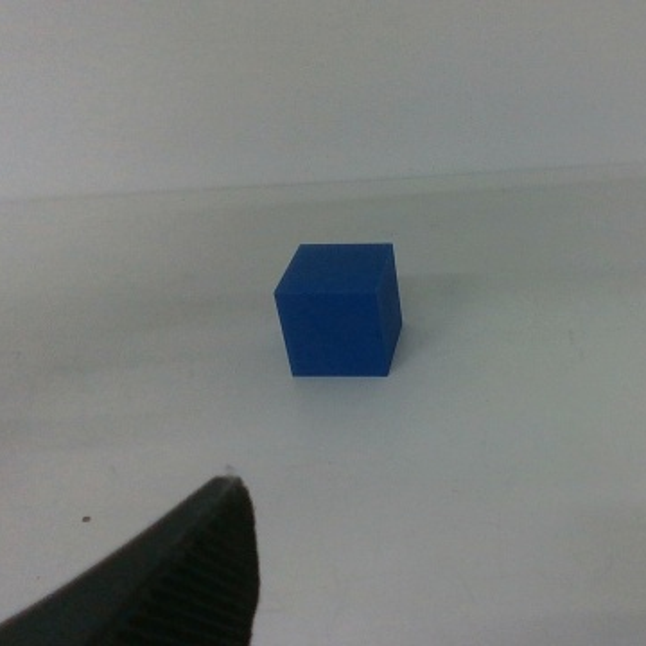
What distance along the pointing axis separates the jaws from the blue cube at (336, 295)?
26.3 centimeters

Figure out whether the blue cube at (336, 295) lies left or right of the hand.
left

